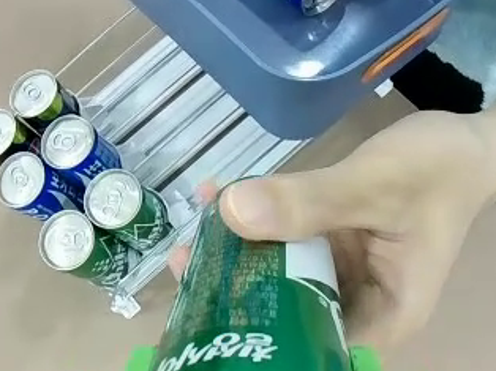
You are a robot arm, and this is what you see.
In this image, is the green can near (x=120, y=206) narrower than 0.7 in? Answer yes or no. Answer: no
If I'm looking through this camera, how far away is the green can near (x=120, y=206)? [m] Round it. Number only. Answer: 0.47
